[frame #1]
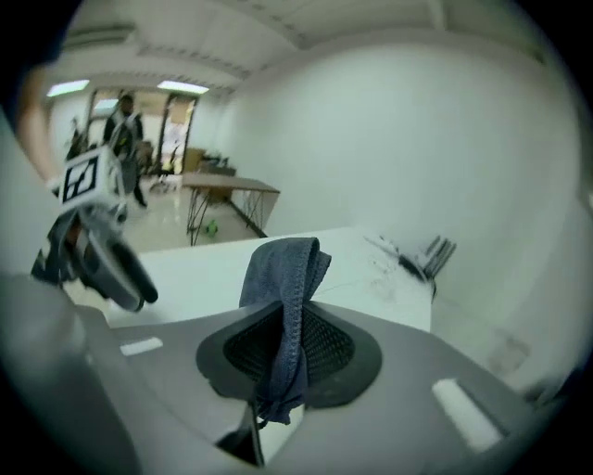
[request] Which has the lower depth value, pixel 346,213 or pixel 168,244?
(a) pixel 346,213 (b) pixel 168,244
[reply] a
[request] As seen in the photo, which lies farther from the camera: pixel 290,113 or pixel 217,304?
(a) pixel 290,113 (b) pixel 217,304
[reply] a
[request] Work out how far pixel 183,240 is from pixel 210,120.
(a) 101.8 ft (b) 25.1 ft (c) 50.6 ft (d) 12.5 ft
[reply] d
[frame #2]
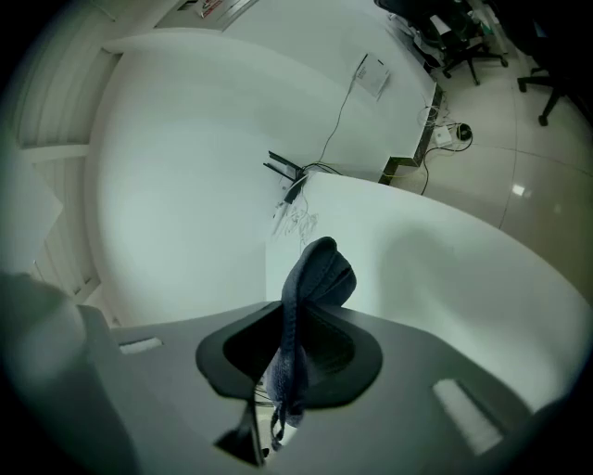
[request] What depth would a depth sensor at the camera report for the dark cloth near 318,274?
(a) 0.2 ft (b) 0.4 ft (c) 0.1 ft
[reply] b
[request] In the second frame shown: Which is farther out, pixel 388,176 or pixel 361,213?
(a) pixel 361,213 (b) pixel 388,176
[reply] b
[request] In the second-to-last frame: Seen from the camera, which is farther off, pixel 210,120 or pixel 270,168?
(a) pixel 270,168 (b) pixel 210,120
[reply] b
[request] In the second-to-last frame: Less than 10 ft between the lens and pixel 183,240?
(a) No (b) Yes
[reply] b
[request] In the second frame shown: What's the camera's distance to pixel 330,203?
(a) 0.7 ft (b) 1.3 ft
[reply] b
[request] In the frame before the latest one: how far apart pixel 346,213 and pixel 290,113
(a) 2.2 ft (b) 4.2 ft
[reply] b
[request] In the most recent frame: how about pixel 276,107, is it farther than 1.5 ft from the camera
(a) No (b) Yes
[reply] b
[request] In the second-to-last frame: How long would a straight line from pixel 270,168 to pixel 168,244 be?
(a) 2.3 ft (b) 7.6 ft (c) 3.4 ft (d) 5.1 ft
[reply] d
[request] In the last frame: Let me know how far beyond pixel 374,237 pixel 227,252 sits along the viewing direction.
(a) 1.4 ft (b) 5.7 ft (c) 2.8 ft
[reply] c
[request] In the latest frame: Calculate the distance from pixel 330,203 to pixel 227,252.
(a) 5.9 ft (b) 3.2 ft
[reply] b
